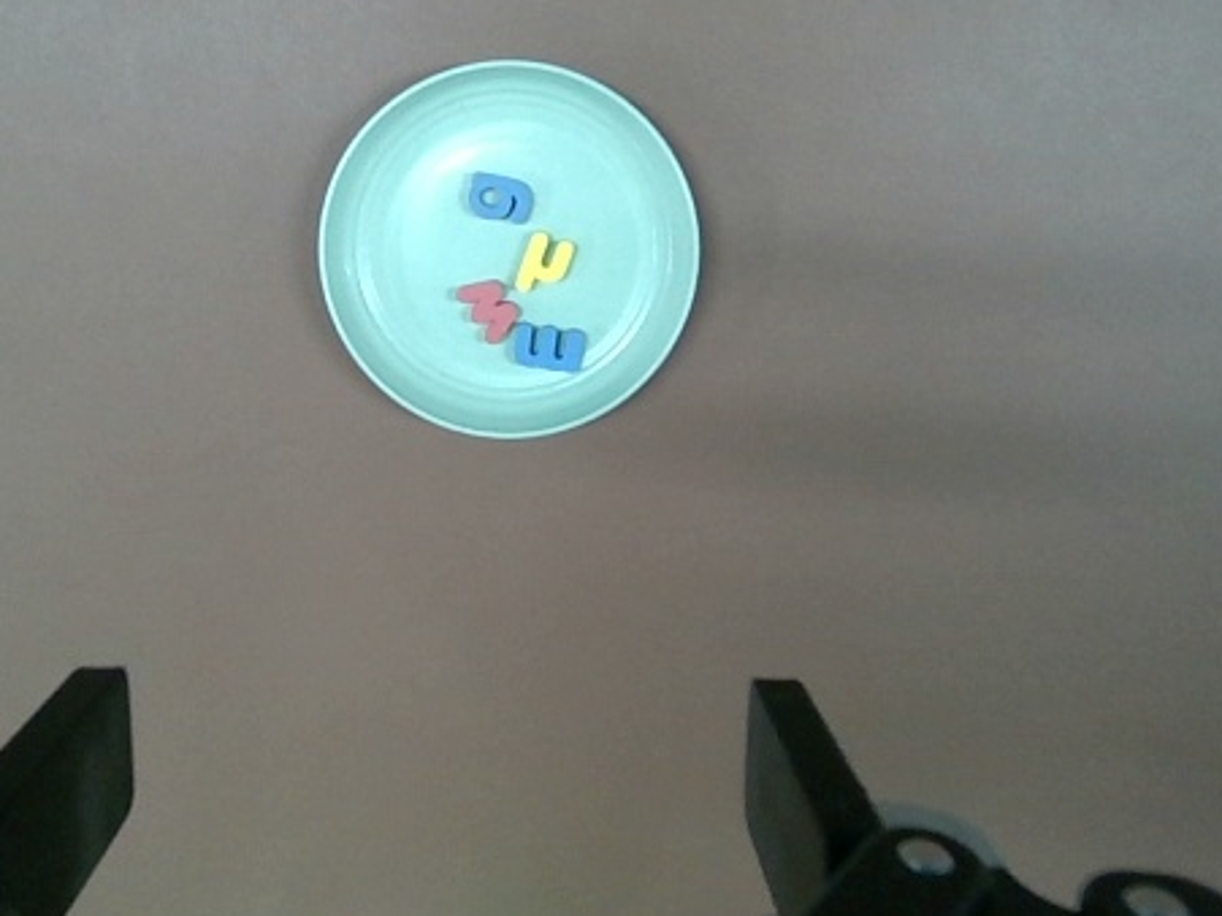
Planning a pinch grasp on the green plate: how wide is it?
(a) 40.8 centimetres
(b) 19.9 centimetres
(b)

